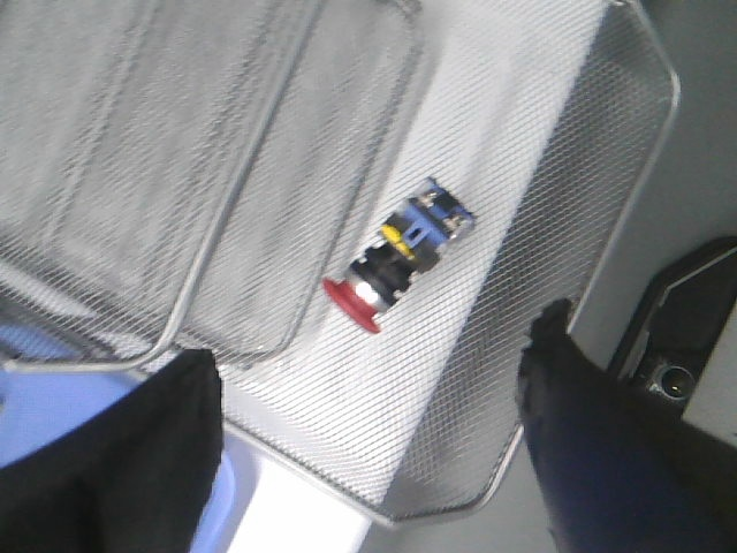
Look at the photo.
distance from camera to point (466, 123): 38 centimetres
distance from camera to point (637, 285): 107 centimetres
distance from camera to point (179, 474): 9 centimetres
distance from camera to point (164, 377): 10 centimetres
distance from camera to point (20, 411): 44 centimetres
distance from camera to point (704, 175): 106 centimetres
